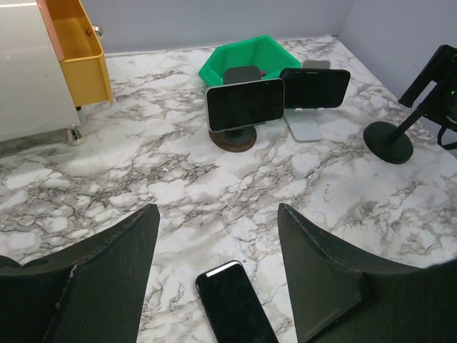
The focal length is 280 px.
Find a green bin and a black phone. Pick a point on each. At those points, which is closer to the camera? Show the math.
Green bin: pixel (260, 51), depth ≈ 62.8 cm
Black phone: pixel (311, 88), depth ≈ 53.4 cm
Compare the depths: 53.4 < 62.8
Answer: black phone
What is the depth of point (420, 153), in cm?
63.5
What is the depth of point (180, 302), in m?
0.363
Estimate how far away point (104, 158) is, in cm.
45.5
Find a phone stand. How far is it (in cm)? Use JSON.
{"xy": [232, 141], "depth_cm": 52.2}
